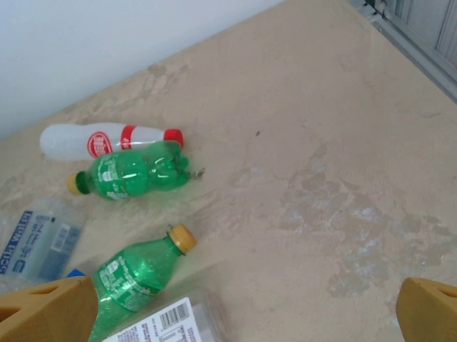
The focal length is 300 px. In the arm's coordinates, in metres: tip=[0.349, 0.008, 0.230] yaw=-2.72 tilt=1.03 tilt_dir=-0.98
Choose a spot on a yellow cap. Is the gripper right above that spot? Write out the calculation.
Yellow cap: pixel (180, 234)
Going straight down, the gripper lands at: (313, 339)
Error right in the picture ≈ -0.119 m
Error up in the picture ≈ 0.095 m
Picture right, in the arm's axes = (cos(yaw), sin(yaw)) = (cos(-2.72), sin(-2.72)) = (-0.912, -0.409)
Picture up, in the arm's axes = (-sin(yaw), cos(yaw)) = (0.409, -0.912)
Move = error right · picture right + error up · picture up = -0.119 · (-0.912, -0.409) + 0.095 · (0.409, -0.912) = (0.147, -0.038) m
Goal = tip + move = (0.349, 0.008) + (0.147, -0.038) = (0.496, -0.030) m
Length of the move = √(0.147² + (-0.038)²) = 0.152 m
Lined up (within 0.02 m)? 0.152 ≥ 0.02, so no
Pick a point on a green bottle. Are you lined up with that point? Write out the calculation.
Green bottle: pixel (134, 276)
Going straight down, the gripper lands at: (313, 339)
Error right in the picture ≈ -0.154 m
Error up in the picture ≈ 0.052 m
Picture right, in the arm's axes = (cos(yaw), sin(yaw)) = (cos(-2.72), sin(-2.72)) = (-0.912, -0.409)
Picture up, in the arm's axes = (-sin(yaw), cos(yaw)) = (0.409, -0.912)
Move = error right · picture right + error up · picture up = -0.154 · (-0.912, -0.409) + 0.052 · (0.409, -0.912) = (0.162, 0.016) m
Goal = tip + move = (0.349, 0.008) + (0.162, 0.016) = (0.511, 0.024) m
Length of the move = √(0.162² + 0.016²) = 0.163 m
Lined up (within 0.02 m)? 0.163 ≥ 0.02, so no
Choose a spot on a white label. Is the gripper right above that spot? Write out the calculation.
White label: pixel (165, 341)
Going straight down, the gripper lands at: (313, 339)
Error right in the picture ≈ -0.125 m
Error up in the picture ≈ -0.003 m
Picture right, in the arm's axes = (cos(yaw), sin(yaw)) = (cos(-2.72), sin(-2.72)) = (-0.912, -0.409)
Picture up, in the arm's axes = (-sin(yaw), cos(yaw)) = (0.409, -0.912)
Move = error right · picture right + error up · picture up = -0.125 · (-0.912, -0.409) + (-0.003) · (0.409, -0.912) = (0.113, 0.054) m
Goal = tip + move = (0.349, 0.008) + (0.113, 0.054) = (0.462, 0.062) m
Length of the move = √(0.113² + 0.054²) = 0.125 m
Lined up (within 0.02 m)? 0.125 ≥ 0.02, so no
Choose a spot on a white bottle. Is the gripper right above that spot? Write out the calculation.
White bottle: pixel (64, 141)
Going straight down, the gripper lands at: (313, 339)
Error right in the picture ≈ -0.313 m
Error up in the picture ≈ 0.250 m
Picture right, in the arm's axes = (cos(yaw), sin(yaw)) = (cos(-2.72), sin(-2.72)) = (-0.912, -0.409)
Picture up, in the arm's axes = (-sin(yaw), cos(yaw)) = (0.409, -0.912)
Move = error right · picture right + error up · picture up = -0.313 · (-0.912, -0.409) + 0.250 · (0.409, -0.912) = (0.388, -0.100) m
Goal = tip + move = (0.349, 0.008) + (0.388, -0.100) = (0.737, -0.092) m
Length of the move = √(0.388² + (-0.100)²) = 0.401 m
Lined up (within 0.02 m)? 0.401 ≥ 0.02, so no
